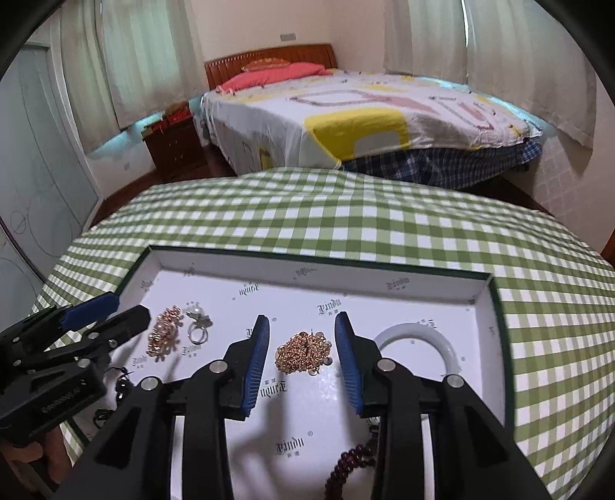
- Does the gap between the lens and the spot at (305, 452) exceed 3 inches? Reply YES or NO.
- YES
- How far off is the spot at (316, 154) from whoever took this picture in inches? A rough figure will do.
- Close to 14 inches.
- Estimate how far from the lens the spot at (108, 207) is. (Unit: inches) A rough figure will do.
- About 66 inches.
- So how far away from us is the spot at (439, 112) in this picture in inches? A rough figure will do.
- That's 18 inches.
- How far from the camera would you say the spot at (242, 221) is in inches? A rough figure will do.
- Approximately 11 inches.
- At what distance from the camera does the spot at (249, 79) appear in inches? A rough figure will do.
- It's 56 inches away.
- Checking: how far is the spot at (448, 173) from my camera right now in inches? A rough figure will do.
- I'd say 20 inches.
